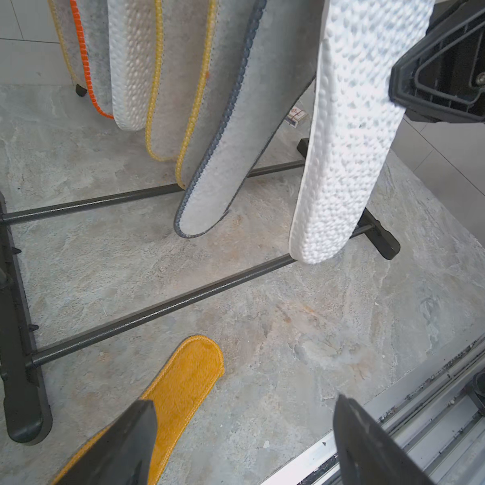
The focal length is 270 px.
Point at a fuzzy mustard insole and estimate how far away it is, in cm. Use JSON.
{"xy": [178, 391], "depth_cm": 29.8}
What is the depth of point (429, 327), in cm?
45.7
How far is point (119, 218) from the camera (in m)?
0.398
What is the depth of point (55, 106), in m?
0.476
